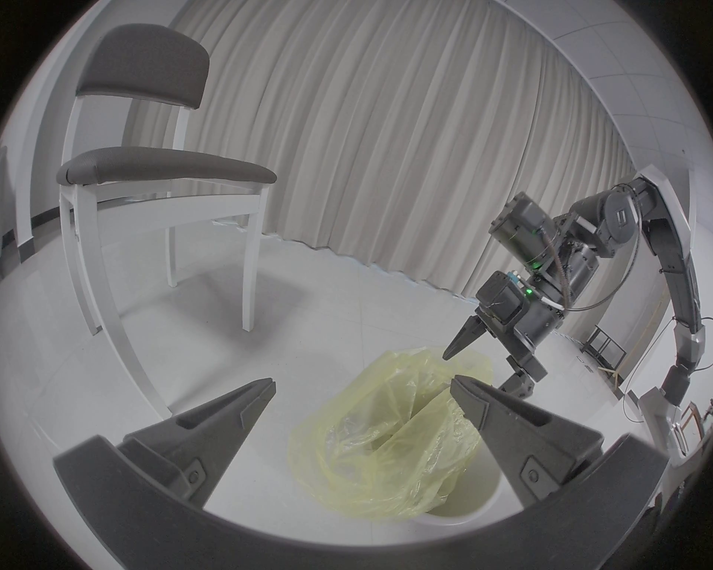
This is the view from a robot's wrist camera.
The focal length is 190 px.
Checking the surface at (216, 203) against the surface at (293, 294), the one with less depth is the surface at (216, 203).
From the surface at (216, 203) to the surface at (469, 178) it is 1341 millimeters.
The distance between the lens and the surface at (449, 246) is 1283 millimeters.
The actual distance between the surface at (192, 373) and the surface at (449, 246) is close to 1479 millimeters.
